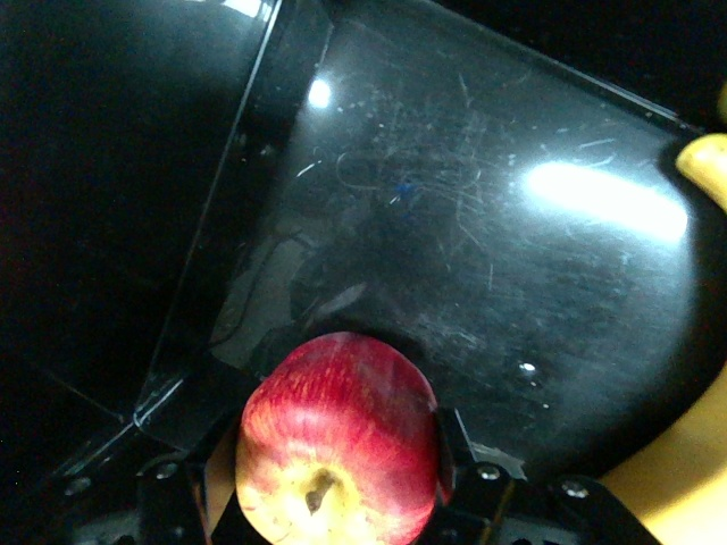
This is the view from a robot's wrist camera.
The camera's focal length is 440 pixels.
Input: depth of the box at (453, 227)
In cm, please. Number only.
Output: 17.1
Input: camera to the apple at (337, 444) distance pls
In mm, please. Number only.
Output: 126
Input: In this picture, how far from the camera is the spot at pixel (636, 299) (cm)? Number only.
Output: 16.9
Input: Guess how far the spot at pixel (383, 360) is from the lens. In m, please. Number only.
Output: 0.156
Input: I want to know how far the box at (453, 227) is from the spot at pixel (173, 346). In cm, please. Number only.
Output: 13.3
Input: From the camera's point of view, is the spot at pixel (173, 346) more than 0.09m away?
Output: yes
